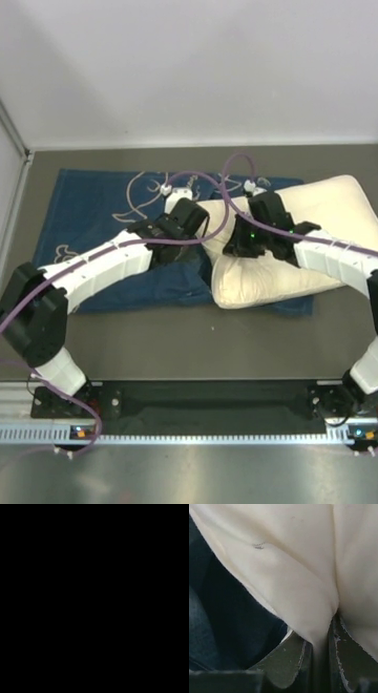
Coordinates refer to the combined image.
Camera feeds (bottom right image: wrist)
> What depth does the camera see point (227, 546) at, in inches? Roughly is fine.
5 in.
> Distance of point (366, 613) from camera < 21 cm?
Yep.
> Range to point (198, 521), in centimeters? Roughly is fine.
13 cm.
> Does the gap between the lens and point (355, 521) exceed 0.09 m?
Yep.
